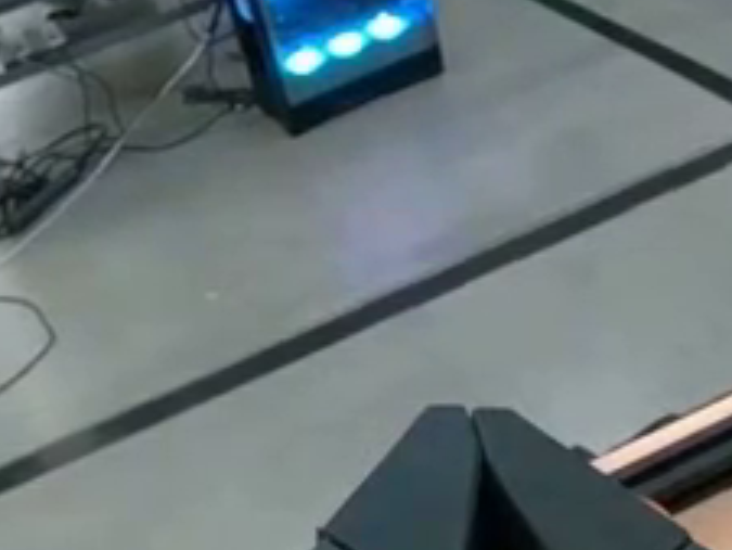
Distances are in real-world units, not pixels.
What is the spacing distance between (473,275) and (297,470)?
22.21 inches

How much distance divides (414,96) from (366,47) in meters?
0.178

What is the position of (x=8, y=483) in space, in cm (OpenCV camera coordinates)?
(-63.7, 37.1, 187.4)

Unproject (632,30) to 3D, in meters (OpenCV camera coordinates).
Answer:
(0.702, -0.642, 2.773)

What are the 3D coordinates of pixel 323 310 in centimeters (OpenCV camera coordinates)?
(-8.3, 7.1, 208.3)

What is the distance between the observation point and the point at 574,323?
1.889 meters

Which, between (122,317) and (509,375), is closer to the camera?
(509,375)

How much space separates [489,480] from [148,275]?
2305mm

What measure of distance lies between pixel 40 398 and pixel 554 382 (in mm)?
997

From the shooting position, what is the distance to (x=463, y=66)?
2.834 meters

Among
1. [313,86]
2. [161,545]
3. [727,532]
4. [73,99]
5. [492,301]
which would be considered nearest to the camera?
[727,532]

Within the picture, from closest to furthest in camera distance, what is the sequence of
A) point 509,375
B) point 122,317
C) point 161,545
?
point 161,545
point 509,375
point 122,317

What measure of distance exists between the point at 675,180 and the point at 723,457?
1.820 m

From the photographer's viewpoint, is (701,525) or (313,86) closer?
(701,525)

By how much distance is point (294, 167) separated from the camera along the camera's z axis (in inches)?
101.88

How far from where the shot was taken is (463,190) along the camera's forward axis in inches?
91.70

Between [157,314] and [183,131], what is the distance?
829mm

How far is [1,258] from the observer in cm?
254.7

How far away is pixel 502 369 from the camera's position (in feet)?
6.019

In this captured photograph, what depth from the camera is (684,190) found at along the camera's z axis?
7.027 ft

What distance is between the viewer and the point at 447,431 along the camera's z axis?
3.91 inches

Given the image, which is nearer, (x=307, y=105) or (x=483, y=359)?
(x=483, y=359)

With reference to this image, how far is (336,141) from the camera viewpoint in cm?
265.1
